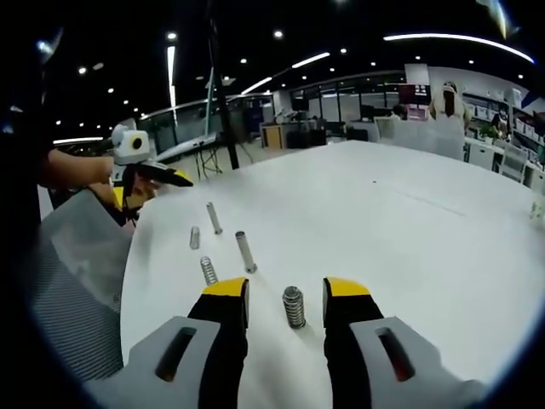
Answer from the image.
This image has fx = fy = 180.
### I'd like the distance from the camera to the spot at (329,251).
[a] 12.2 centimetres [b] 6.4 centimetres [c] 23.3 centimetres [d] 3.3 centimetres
c

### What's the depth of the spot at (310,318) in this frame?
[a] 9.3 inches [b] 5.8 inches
b

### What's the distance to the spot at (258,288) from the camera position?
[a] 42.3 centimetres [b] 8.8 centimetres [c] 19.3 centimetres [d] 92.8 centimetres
c

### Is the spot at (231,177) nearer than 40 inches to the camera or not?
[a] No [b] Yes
b

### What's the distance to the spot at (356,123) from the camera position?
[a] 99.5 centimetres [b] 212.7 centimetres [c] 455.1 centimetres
c

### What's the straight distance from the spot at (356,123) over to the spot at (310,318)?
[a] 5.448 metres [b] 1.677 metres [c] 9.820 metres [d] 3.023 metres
a

